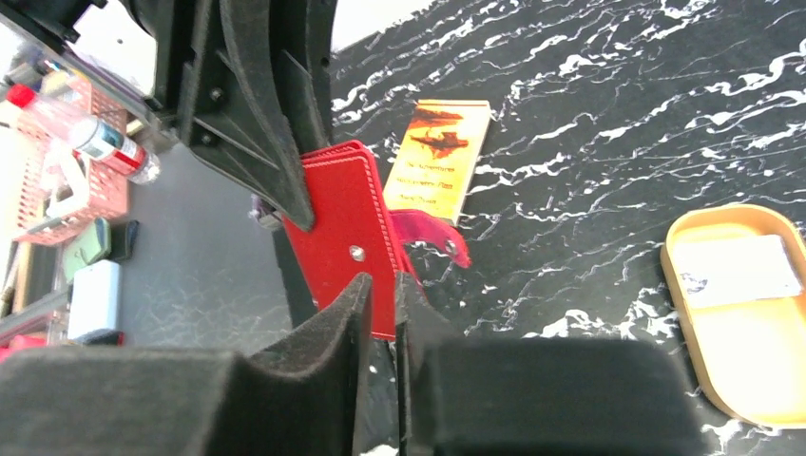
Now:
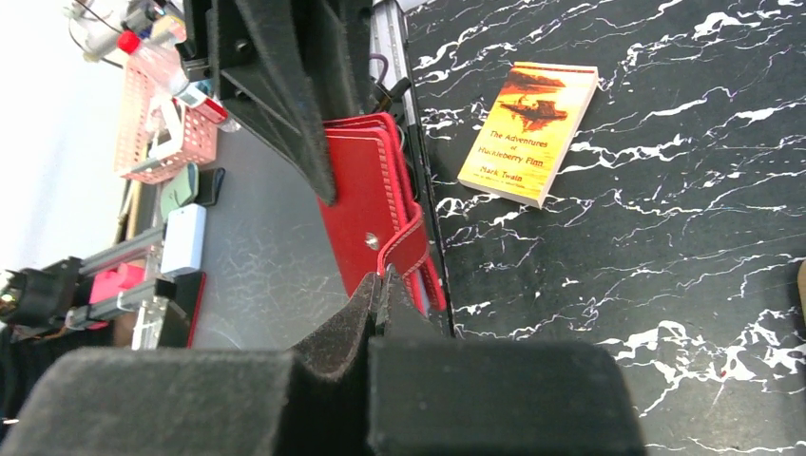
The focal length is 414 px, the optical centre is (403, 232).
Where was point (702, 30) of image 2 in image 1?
[566, 69]
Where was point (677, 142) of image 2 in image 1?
[559, 159]
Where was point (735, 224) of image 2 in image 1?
[611, 222]
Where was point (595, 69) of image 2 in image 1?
[487, 103]
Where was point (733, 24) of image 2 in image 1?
[587, 64]
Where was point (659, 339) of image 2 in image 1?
[568, 327]
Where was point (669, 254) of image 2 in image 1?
[565, 252]
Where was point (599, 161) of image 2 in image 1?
[500, 181]
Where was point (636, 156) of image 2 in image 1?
[529, 173]
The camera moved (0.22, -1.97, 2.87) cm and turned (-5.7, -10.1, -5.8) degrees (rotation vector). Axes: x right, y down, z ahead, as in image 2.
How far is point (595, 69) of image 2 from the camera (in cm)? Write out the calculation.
Same point in image 1: (487, 103)
Lens distortion: small
Corrected for the turn = (487, 103) rotated by (5.7, 10.1, 5.8) degrees = (588, 61)
Parallax in y = 61 − 69 = -8 px, too small to triangulate
Depth by eye ≈ 47.9 cm
